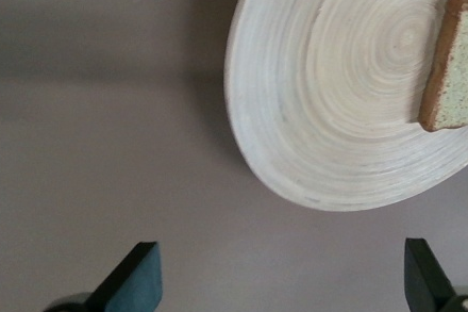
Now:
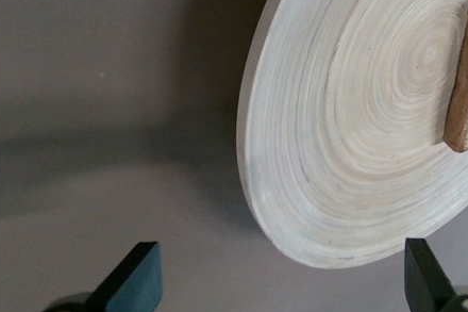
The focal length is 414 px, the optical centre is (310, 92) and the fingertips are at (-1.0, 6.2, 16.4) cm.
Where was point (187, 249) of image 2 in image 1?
[180, 160]
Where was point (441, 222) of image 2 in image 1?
[408, 194]
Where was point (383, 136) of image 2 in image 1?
[359, 102]
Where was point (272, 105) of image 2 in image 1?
[256, 43]
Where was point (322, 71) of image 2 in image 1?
[304, 29]
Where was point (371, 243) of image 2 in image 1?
[338, 194]
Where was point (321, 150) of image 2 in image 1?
[300, 98]
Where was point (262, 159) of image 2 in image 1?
[244, 84]
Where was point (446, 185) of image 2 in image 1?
[416, 162]
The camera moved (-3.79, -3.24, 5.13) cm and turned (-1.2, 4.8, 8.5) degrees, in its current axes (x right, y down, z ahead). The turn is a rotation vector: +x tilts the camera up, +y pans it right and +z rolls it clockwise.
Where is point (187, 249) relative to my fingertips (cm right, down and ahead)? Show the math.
In image 1: (180, 160)
Lens distortion: small
Without the rotation = (180, 160) rotated by (1.2, -4.8, -8.5) degrees = (153, 175)
Parallax in y = 175 - 249 = -74 px
Pixels from centre = 175 - 92 = 83 px
Depth = (focal length * move down - pixels from centre * move ahead) / parallax = (414 * (-3.24) - 83 * 5.13) / (-74) = (-1341.36 - 425.79) / (-74) = -1767.15 / (-74) = 23.9 cm
Right of the camera ~ -7.2 cm
Down from the camera ~ 9.2 cm
From the fingertips = (right, down, depth) - fingertips = (-7.2, 9.2, 23.9) - (-1.0, 6.2, 16.4) = (-6.2, 3.0, 7.5) cm
Between the fingers? no
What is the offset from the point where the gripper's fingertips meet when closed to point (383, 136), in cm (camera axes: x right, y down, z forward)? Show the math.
In image 1: (359, 102)
Lens distortion: small
Without the rotation = (359, 102) rotated by (1.2, -4.8, -8.5) degrees = (325, 89)
Parallax in x = 325 - 383 = -58 px
Pixels from centre = 325 - 310 = 15 px
Depth = (focal length * move right - pixels from centre * move ahead) / parallax = (414 * (-3.79) - 15 * 5.13) / (-58) = (-1569.06 - 76.95) / (-58) = -1646.01 / (-58) = 28.4 cm
Right of the camera = (x - centre x) * depth / focal length = (383 - 310) * 28.4 / 414 = 5.0 cm
Down from the camera = (y - centre y) * depth / focal length = (136 - 92) * 28.4 / 414 = 3.0 cm
From the fingertips = (right, down, depth) - fingertips = (5.0, 3.0, 28.4) - (-1.0, 6.2, 16.4) = (6.0, -3.2, 12.0) cm
Between the fingers? no
